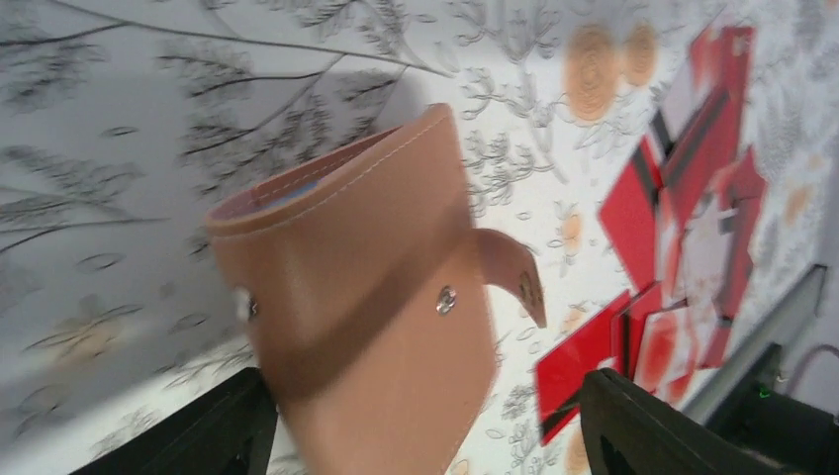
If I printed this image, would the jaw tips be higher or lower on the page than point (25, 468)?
Higher
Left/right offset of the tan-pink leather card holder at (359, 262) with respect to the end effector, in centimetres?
Left 1.6 centimetres
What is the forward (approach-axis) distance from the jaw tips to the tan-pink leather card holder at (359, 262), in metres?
0.011 metres
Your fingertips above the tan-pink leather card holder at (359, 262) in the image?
No
